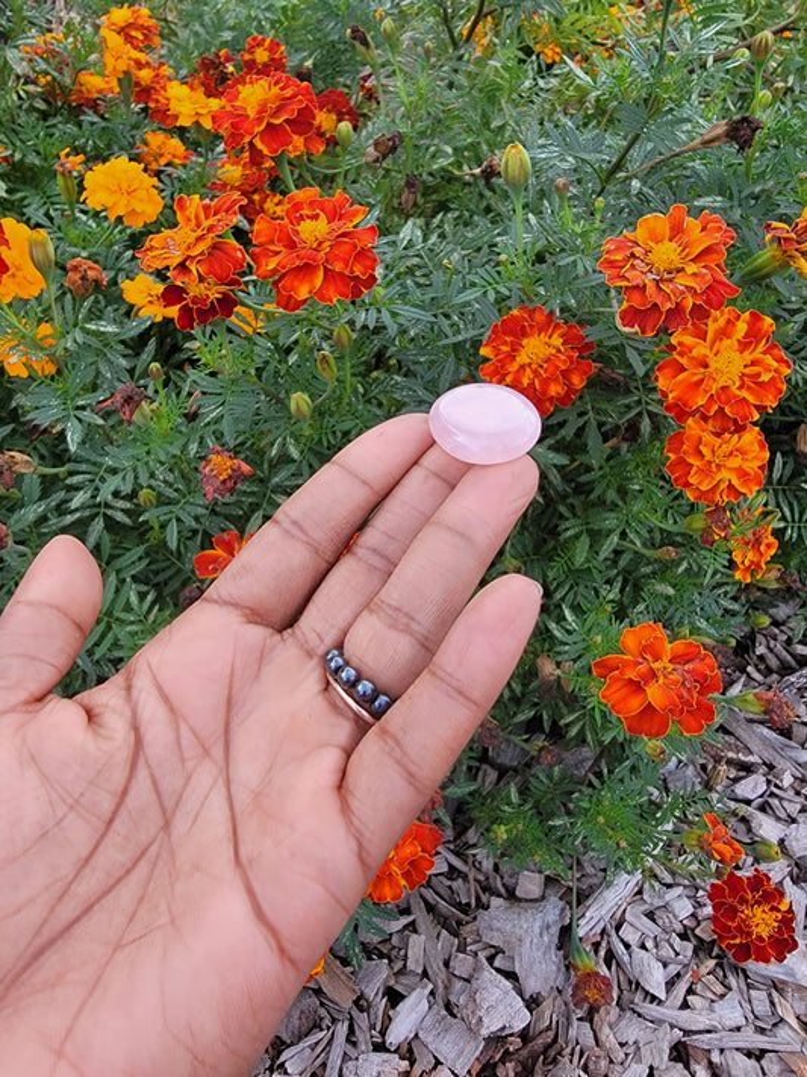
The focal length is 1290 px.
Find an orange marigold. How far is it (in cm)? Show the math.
Location: (669, 270)
Edges: (620, 309), (733, 232)
Size in pixels = √((733 - 620)² + (309 - 232)²) = 137 px
Actual size ≈ 5.1 cm
Distance = focal length × actual size / size in pixels = 1290 × 5.1 / 137 = 48.0 cm
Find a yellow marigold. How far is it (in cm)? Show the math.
Location: (123, 191)
Edges: (87, 173), (159, 211)
Size in pixels = √((159 - 87)² + (211 - 173)²) = 81 px
Actual size ≈ 4.1 cm
Distance = focal length × actual size / size in pixels = 1290 × 4.1 / 81 = 65.3 cm
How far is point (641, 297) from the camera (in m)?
0.471
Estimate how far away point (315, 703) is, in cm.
45.2
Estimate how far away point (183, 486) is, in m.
0.596
